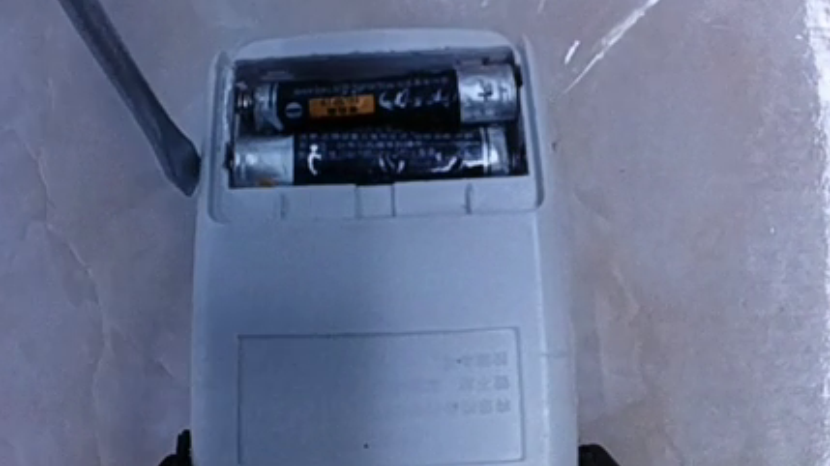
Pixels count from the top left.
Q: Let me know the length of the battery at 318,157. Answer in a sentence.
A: In real life, the battery at 318,157 is about 0.042 m long.
